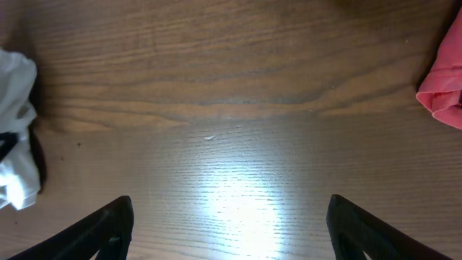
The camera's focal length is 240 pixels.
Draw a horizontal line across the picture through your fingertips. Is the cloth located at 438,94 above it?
yes
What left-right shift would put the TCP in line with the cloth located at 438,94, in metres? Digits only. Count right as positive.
0.173
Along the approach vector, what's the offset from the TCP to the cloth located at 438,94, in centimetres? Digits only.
11.6
